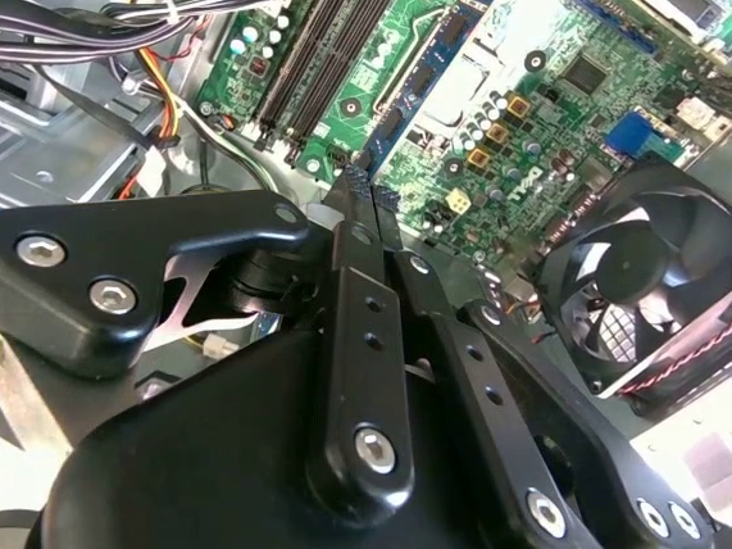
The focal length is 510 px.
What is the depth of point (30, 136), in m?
0.21
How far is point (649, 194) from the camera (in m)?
0.25
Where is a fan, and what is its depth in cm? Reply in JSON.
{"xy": [644, 281], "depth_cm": 22.6}
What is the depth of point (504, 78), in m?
0.29
